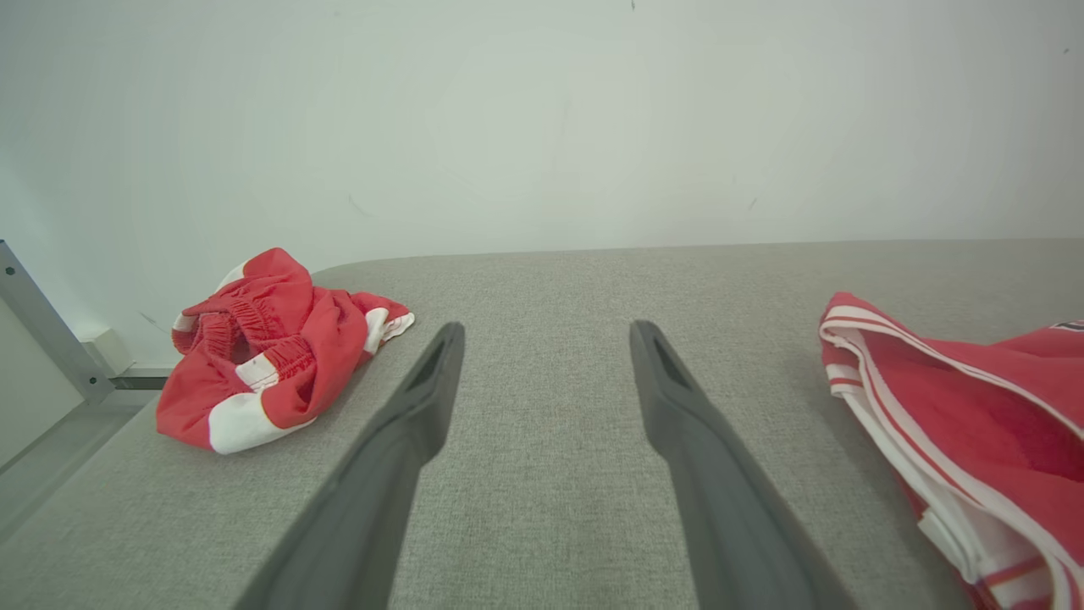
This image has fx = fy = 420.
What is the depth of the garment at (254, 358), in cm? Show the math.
Actual size ≈ 14.6 cm
Edge pixels: (176, 438), (325, 288)
Size in the image = √((325 - 176)² + (438 - 288)²) = 211 px
Depth = focal length · actual size / size in the image = 420 · 14.6 / 211 = 29.1 cm
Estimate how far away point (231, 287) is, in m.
0.351
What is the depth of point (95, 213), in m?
0.644
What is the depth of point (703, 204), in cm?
59.4
